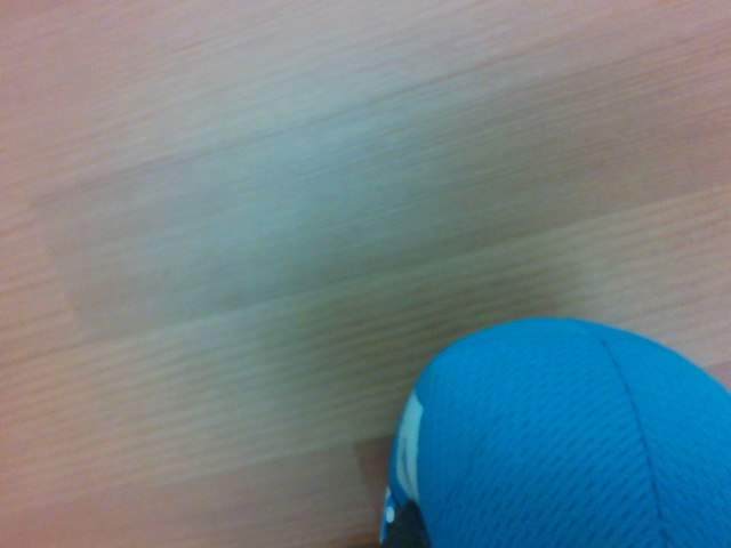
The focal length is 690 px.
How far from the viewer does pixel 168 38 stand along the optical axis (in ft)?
0.518

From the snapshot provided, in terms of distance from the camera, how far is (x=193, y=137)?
0.162 meters

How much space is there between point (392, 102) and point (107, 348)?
0.301ft

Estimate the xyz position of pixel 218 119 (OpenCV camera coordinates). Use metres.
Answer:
(-0.034, -0.034, 0.161)

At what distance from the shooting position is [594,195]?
159mm

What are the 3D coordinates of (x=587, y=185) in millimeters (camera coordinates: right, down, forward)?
(50, -18, 158)

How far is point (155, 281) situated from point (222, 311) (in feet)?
0.058

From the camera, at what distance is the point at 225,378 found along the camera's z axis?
172 millimetres

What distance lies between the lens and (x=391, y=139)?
0.521ft

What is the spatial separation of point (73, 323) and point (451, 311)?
0.305ft

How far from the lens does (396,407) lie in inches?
6.71

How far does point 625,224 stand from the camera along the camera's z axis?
15.9cm

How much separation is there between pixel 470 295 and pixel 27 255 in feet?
0.352

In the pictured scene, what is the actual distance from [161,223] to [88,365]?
41 millimetres

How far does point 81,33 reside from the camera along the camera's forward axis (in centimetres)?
15.9

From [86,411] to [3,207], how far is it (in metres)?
0.054

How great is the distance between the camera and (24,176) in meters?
0.166

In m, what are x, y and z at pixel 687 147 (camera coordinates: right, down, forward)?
(0.071, -0.027, 0.156)
